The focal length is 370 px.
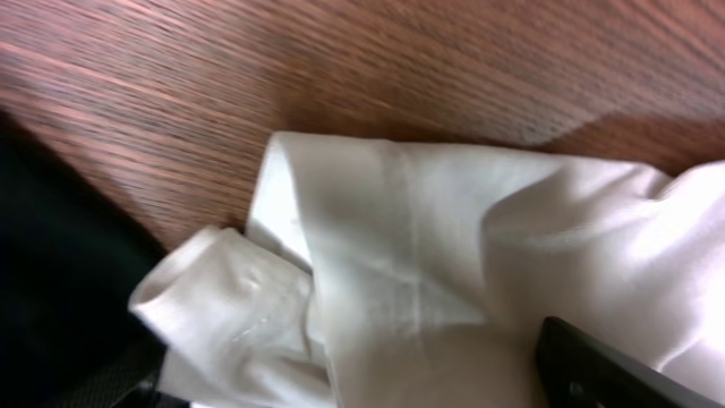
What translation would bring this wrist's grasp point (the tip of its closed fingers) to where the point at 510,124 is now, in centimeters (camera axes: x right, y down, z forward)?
(4.0, -5.5, 0.1)

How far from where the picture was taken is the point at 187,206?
9.1 centimetres

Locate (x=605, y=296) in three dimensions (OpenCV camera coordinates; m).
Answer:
(0.070, 0.026, 0.105)

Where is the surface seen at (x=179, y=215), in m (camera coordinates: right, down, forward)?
(-0.046, 0.003, 0.091)

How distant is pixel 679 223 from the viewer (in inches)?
4.31

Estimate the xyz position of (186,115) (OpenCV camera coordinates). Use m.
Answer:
(-0.040, -0.020, 0.083)

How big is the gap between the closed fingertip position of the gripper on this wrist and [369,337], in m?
0.009

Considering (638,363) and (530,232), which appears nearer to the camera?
(638,363)

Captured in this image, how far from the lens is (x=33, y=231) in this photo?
76 millimetres

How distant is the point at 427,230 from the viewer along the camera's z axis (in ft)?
0.289

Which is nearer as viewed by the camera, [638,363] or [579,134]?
[638,363]

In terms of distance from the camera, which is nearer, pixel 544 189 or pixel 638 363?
pixel 638 363

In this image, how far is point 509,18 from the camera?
0.086m

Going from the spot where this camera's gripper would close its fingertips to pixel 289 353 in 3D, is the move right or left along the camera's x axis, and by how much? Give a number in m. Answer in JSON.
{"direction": "left", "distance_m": 0.017}

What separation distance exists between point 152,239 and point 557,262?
0.352 ft

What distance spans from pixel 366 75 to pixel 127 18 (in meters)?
0.051

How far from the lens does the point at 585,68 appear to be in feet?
0.309

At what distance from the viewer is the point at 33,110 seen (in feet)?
0.253

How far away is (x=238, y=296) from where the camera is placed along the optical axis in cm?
8.5

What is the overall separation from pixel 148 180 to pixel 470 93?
0.081 metres

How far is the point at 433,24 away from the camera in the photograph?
84 millimetres

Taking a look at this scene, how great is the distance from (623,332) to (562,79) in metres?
0.074

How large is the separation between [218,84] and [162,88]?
1.2 centimetres

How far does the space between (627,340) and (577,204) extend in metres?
0.043
